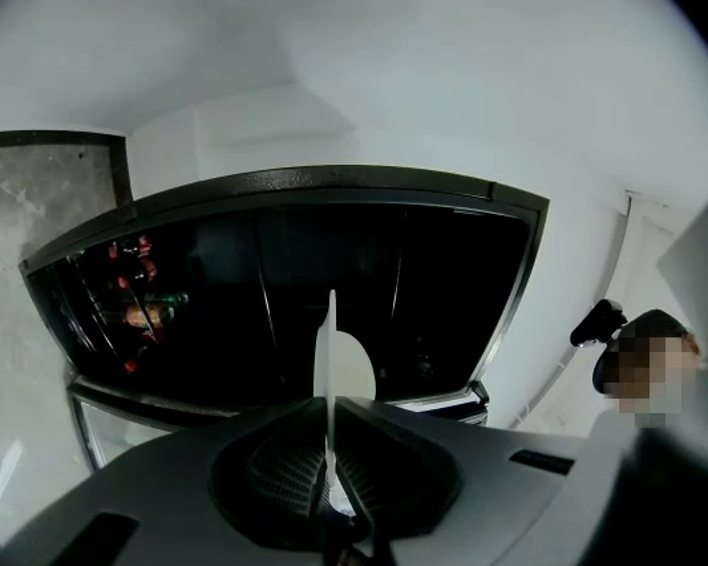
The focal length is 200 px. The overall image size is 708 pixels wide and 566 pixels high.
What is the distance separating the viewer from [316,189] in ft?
0.547

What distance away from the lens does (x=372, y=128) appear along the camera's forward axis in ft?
1.697

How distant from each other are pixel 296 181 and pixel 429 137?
0.611 metres

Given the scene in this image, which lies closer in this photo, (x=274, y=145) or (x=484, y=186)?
(x=484, y=186)

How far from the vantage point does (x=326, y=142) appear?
51.5 centimetres

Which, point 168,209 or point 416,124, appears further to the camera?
point 416,124

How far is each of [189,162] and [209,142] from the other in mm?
88

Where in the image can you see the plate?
[334,358]

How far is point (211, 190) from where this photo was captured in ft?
0.492

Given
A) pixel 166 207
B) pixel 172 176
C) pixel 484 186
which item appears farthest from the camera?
pixel 172 176

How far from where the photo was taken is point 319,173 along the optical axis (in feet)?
0.536

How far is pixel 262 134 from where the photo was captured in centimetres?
46.8

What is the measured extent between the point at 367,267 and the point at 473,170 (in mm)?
529

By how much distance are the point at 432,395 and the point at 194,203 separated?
1.401 feet

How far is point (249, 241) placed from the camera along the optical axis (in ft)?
1.474

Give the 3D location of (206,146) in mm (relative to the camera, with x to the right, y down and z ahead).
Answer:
(-417, -414, 441)

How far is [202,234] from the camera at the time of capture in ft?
1.374

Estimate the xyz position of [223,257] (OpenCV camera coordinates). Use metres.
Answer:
(-0.332, -0.072, 0.453)
